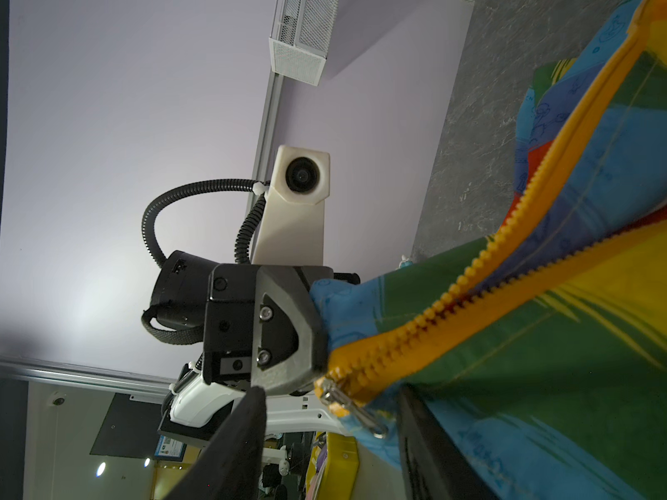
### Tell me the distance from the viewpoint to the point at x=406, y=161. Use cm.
66.5 cm.

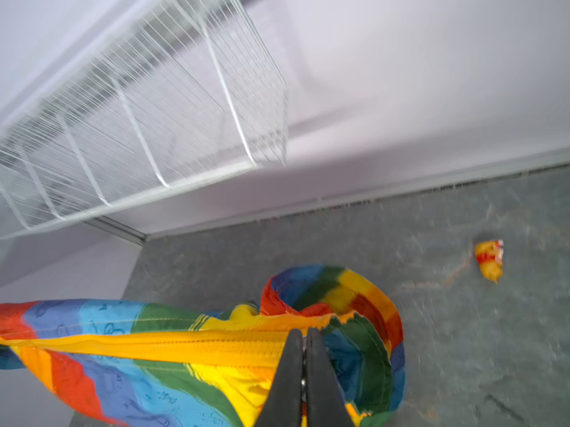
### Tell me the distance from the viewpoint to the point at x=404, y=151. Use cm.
36.2 cm.

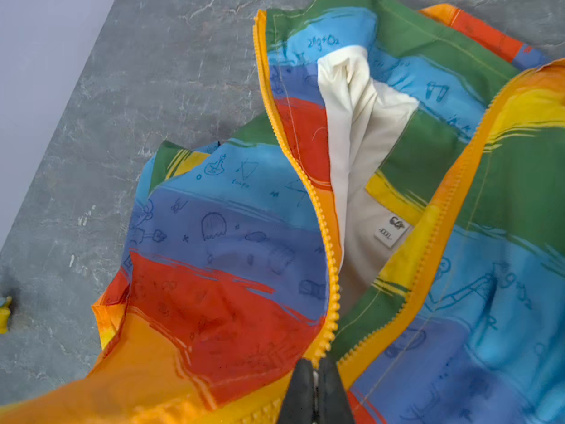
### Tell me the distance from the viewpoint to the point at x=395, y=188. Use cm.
20.9 cm.

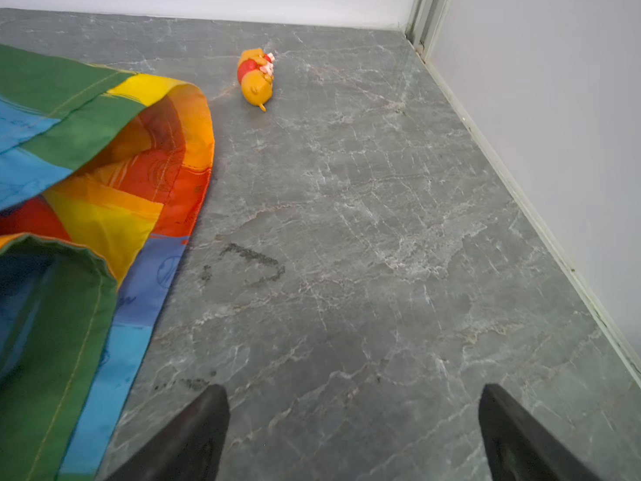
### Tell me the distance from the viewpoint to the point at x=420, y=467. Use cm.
14.1 cm.

